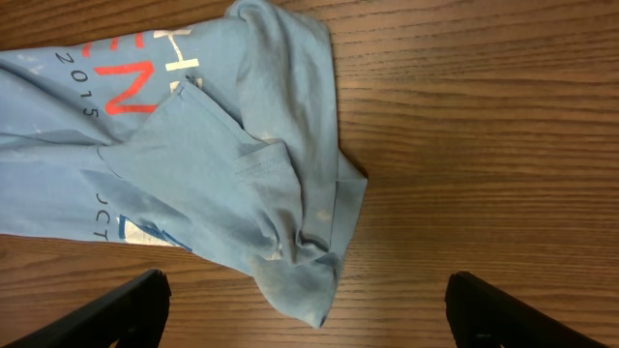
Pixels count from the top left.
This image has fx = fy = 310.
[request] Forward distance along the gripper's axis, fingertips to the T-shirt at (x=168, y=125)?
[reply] 0.164m
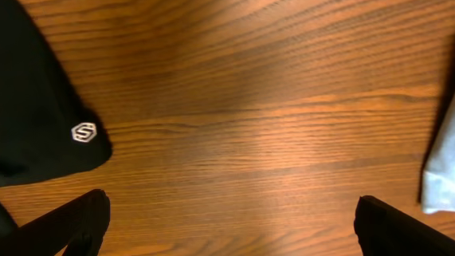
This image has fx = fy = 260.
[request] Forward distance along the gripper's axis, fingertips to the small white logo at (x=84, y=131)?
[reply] 0.121m
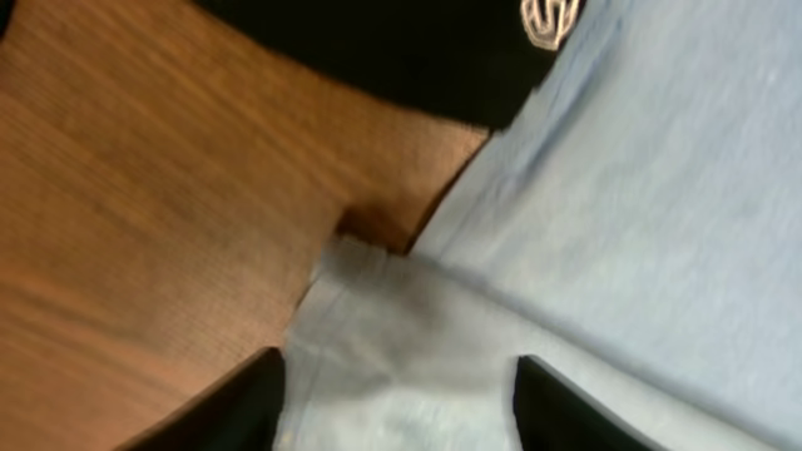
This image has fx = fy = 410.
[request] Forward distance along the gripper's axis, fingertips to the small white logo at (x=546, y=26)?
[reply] 0.060m
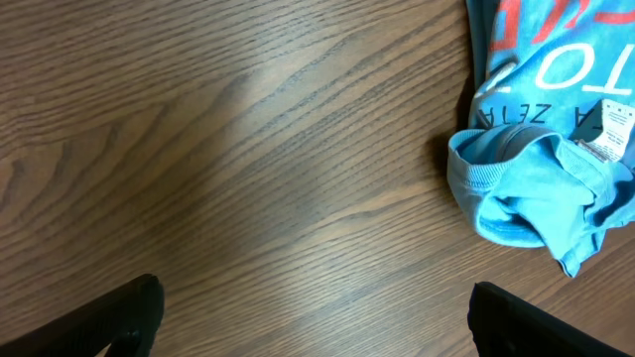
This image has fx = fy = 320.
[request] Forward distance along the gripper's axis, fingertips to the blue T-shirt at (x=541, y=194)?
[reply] 0.135m
